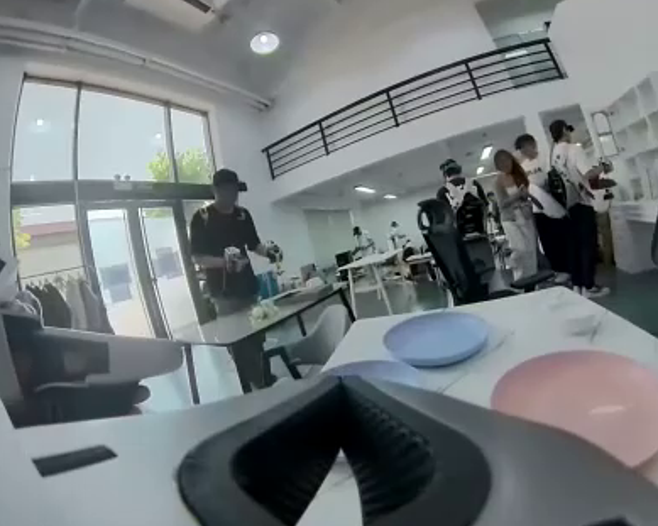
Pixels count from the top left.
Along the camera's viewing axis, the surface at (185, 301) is thirteen feet out.
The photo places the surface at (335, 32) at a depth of fourteen feet.
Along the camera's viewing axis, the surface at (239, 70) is sixteen feet out.
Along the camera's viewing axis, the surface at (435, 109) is twelve feet out.
